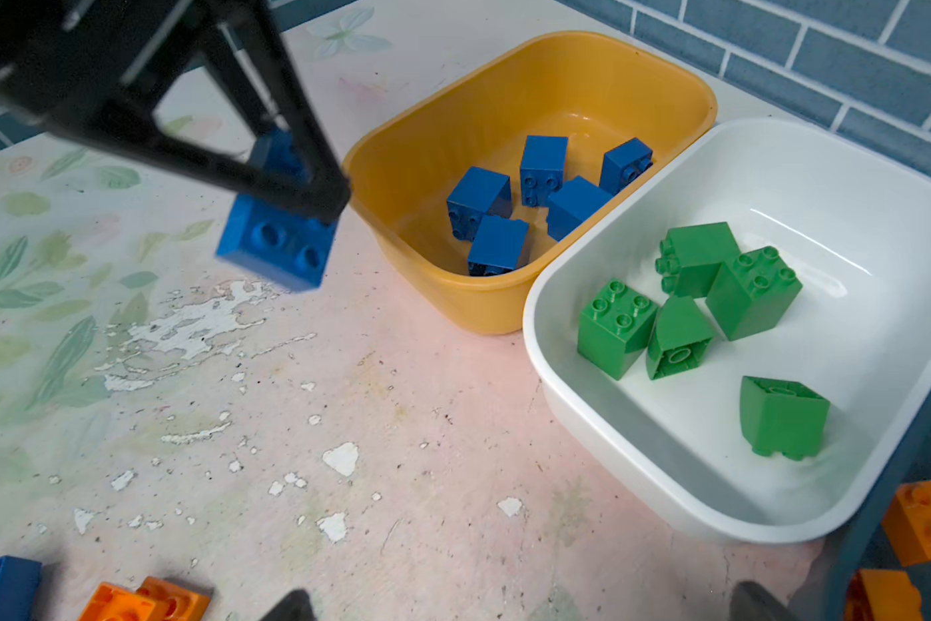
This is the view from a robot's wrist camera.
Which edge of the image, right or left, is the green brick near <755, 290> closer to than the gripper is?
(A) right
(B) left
A
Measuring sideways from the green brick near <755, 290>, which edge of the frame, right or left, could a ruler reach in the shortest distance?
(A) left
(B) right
B
